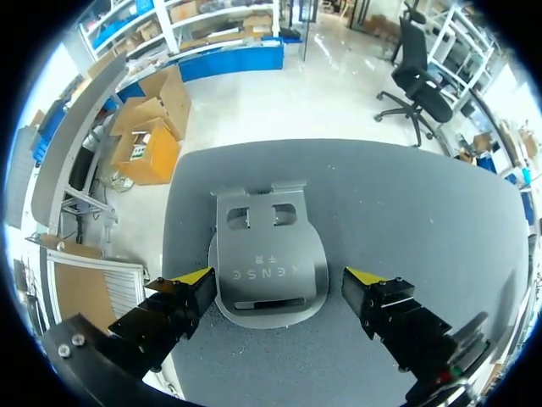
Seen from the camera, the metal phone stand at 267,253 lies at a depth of 11.2 centimetres.
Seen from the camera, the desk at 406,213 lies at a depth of 14.1 centimetres.
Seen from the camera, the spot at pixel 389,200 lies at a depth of 14.5 centimetres.
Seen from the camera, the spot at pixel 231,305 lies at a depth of 10.3 centimetres.
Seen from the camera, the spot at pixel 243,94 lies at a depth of 123.7 centimetres.
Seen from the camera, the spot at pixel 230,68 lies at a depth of 129.7 centimetres.
